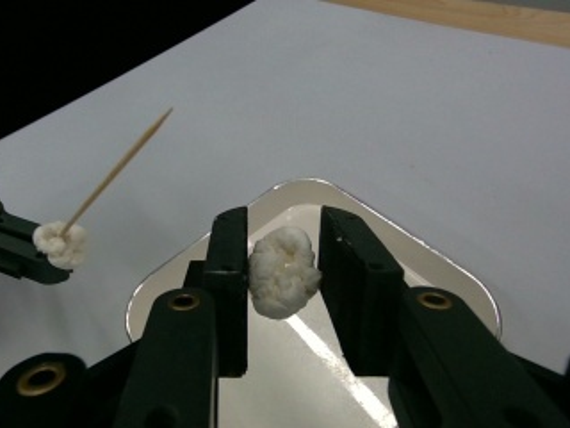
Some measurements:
Can you estimate how far point x=89, y=271 is from the tray at x=424, y=259, in cm?
21.9 centimeters.

Give me the range from the camera to the tray at x=424, y=259. (Unit: cm)
20.8 centimeters.

Looking from the camera, how much further away is point x=366, y=202 than point x=328, y=271, in cm?
16.3 centimeters.

Please tell me the depth of point x=385, y=225 as seen from the camera. (Unit: cm)
22.3 centimeters.

Is the separation between point x=312, y=143 and the camera under 10 centimeters? Reply YES or NO.
NO.

Would you say point x=89, y=271 or point x=285, y=70 is farther from the camera?
Point x=285, y=70.

Is point x=221, y=109 at less than 20 centimeters from the camera? Reply YES or NO.
NO.

